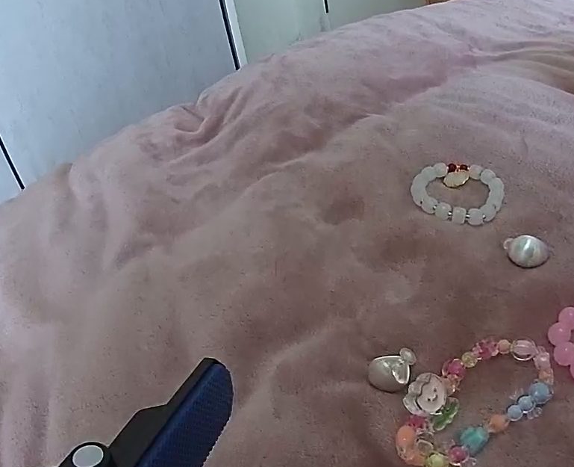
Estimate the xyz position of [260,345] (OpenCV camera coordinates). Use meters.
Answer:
(-0.015, 0.057, 0.232)

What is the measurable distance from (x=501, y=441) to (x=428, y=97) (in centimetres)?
33.2

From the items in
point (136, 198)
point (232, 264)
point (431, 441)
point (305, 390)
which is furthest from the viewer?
point (136, 198)

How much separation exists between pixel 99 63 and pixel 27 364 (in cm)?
135.9

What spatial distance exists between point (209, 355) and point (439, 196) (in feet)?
0.58

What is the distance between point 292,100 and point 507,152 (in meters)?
0.20

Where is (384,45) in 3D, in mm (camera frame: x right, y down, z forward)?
(103, -216, 489)

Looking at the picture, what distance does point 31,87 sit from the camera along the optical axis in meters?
1.25

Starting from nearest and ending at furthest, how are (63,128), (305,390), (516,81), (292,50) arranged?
(305,390), (516,81), (292,50), (63,128)

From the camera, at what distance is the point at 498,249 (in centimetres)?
24.7

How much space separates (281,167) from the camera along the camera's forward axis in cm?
35.3

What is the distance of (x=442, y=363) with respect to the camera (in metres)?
0.20

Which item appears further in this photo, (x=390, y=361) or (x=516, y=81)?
(x=516, y=81)

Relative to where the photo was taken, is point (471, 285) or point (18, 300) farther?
point (18, 300)

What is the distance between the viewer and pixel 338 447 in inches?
7.08

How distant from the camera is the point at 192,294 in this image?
0.881 feet

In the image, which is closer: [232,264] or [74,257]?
[232,264]

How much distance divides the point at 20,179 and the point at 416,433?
4.989 ft

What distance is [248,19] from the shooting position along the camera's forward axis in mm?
2250

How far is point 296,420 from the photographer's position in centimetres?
19.5

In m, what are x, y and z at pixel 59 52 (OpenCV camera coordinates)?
(-0.765, -0.552, 1.264)

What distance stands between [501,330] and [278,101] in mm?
289

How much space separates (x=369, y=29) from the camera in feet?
1.75
